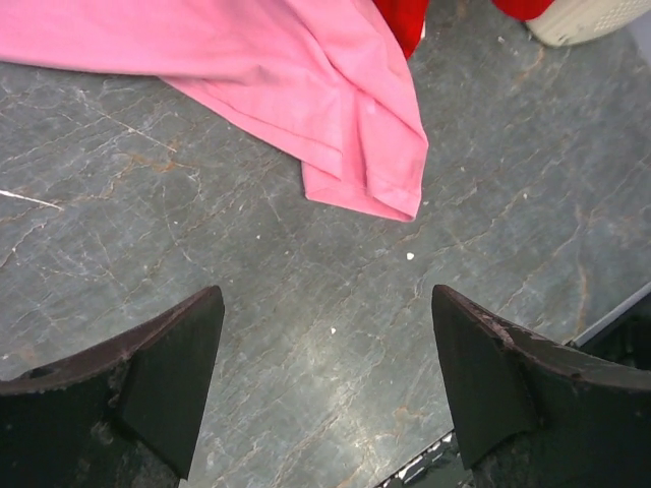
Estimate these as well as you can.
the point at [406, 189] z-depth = 13.2 in
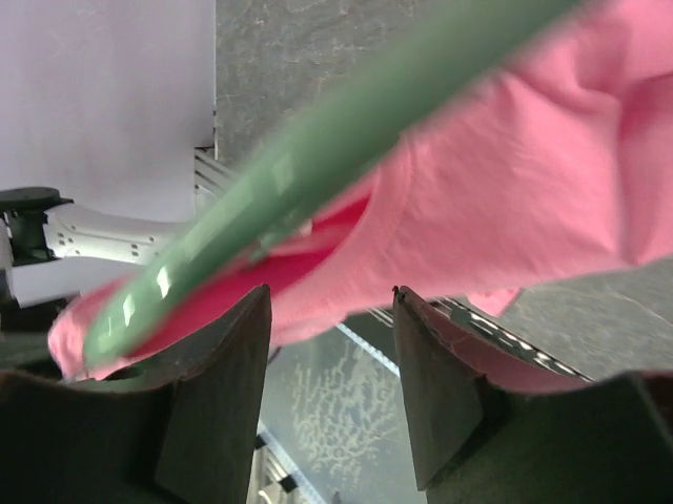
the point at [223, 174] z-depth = 28.4 in
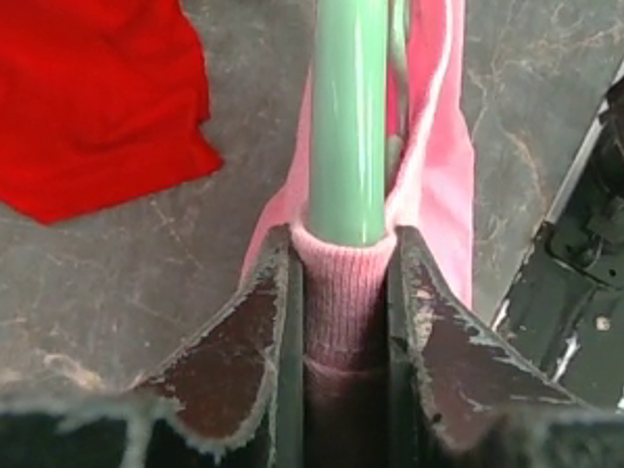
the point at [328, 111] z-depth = 5.1 in
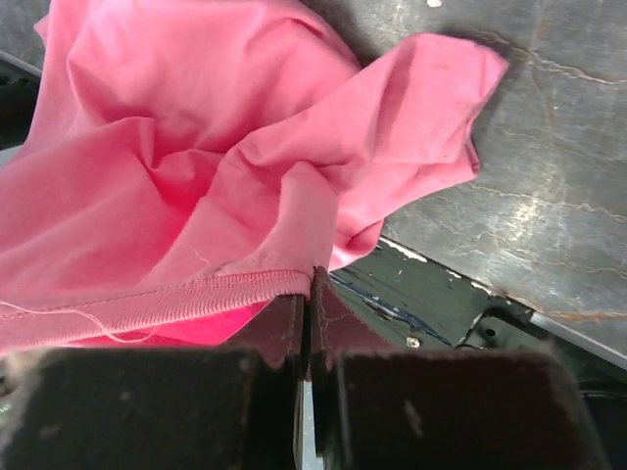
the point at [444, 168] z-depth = 8.6 in
